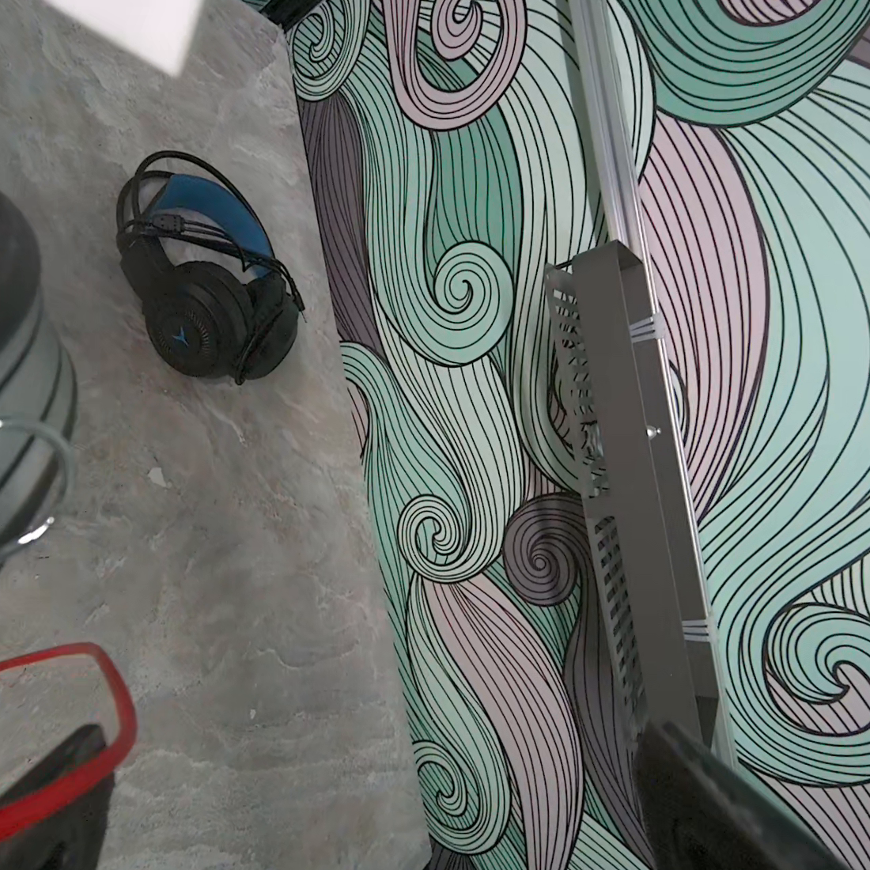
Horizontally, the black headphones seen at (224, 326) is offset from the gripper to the left.
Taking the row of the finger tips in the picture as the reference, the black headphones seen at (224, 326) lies above it.
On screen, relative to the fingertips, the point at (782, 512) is higher.
